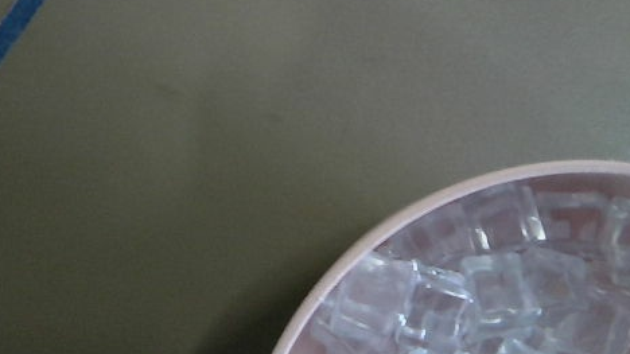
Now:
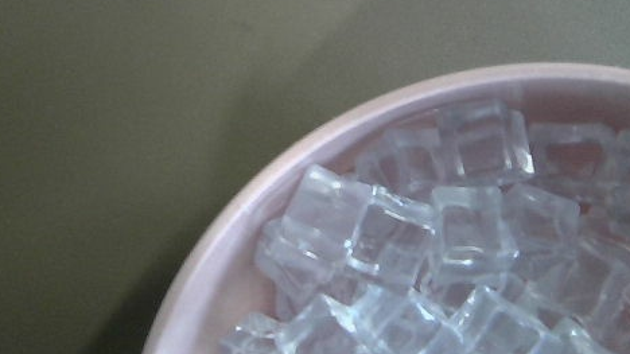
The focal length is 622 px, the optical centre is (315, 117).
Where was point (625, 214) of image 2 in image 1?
[624, 266]
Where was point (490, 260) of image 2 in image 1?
[517, 318]
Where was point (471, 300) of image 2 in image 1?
[502, 351]
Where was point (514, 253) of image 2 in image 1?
[538, 311]
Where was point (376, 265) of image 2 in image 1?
[422, 331]
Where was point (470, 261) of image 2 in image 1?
[500, 320]
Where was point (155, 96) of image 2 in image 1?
[198, 185]
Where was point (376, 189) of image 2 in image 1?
[415, 264]
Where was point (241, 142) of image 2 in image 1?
[278, 220]
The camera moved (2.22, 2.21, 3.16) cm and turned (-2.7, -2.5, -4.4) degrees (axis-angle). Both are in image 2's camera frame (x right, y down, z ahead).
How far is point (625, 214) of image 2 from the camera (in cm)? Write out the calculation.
In image 1: (624, 266)
Lens distortion: small
Without the rotation = (624, 266) rotated by (2.7, 2.5, 4.4) degrees = (643, 263)
Shift in y = 263 - 214 = 49 px
Pixels from centre = 263 - 117 = 146 px
Depth = (focal length · move down - pixels from centre · move ahead) / shift = (622 · 2.21 - 146 · 3.16) / 49 = (1374.62 - 461.36) / 49 = 913.26 / 49 = 18.6 cm
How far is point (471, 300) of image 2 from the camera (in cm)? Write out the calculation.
In image 1: (502, 351)
Lens distortion: small
Without the rotation = (502, 351) rotated by (2.7, 2.5, 4.4) degrees = (511, 336)
Shift in x = 511 - 471 = 40 px
Pixels from centre = 511 - 315 = 196 px
Depth = (focal length · move right - pixels from centre · move ahead) / shift = (622 · 2.22 - 196 · 3.16) / 40 = (1380.84 - 619.36) / 40 = 761.48 / 40 = 19.0 cm
